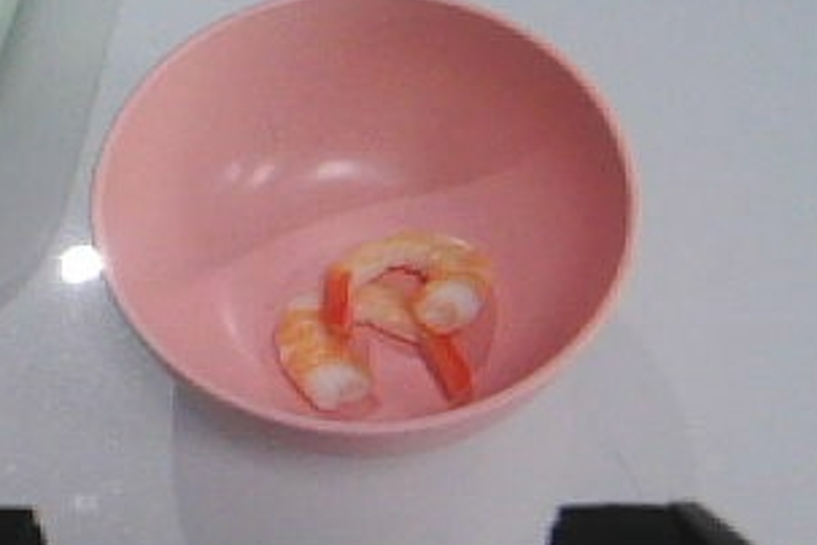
> Determine the physical width of the shrimp near (324, 368).
Width-wise, the shrimp near (324, 368) comes in at 19 millimetres.
> depth from camera for the pink bowl
The distance between the lens and the pink bowl is 374 millimetres.
> How long is it, the shrimp near (324, 368)?
The real-world length of the shrimp near (324, 368) comes to approximately 31 millimetres.
